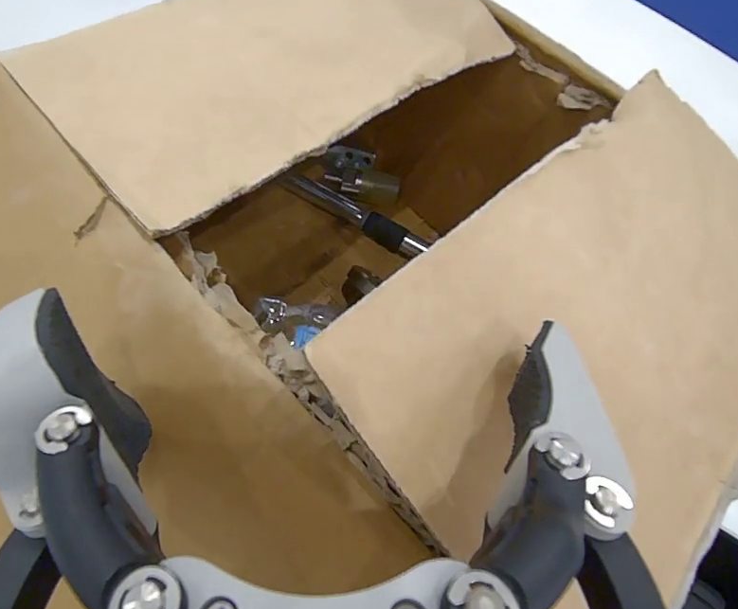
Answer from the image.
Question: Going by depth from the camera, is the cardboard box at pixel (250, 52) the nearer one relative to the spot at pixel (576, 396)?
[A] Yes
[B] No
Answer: B

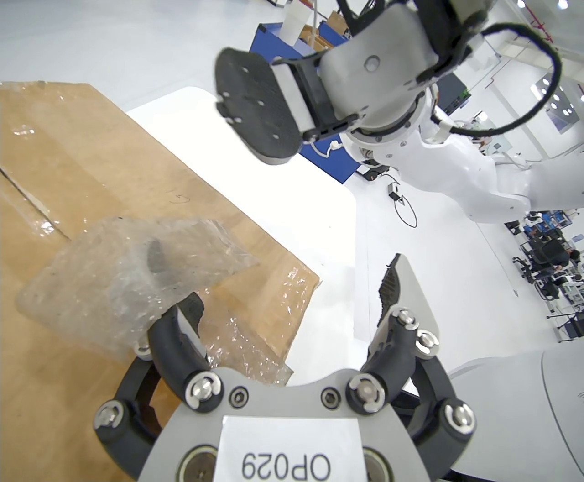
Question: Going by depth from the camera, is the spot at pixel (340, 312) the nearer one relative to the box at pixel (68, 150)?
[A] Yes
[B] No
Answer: B

